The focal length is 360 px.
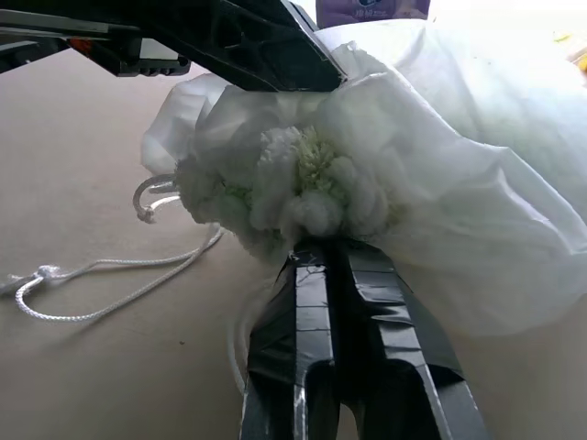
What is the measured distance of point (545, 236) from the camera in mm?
83

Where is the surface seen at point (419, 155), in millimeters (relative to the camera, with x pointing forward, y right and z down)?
(89, 33, -16)

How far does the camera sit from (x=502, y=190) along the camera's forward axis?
3.30 inches

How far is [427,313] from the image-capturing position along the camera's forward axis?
0.062 m

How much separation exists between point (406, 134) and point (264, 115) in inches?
1.53

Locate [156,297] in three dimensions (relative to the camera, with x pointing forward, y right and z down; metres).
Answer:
(0.210, -0.075, 0.046)

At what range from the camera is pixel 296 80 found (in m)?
0.098

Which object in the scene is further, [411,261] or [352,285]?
[411,261]

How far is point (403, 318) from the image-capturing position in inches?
2.38

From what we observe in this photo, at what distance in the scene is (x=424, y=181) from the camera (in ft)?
0.291

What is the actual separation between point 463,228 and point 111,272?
0.209 metres

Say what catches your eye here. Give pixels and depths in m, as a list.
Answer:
- light-green towel [311, 173]: 0.090 m

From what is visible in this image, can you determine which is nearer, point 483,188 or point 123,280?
point 483,188

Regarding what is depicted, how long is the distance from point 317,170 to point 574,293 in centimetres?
7.1

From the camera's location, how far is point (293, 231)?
9.1 cm

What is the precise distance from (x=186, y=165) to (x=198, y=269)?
0.115 meters

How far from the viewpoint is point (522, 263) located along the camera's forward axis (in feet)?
0.291

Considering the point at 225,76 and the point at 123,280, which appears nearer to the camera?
the point at 225,76
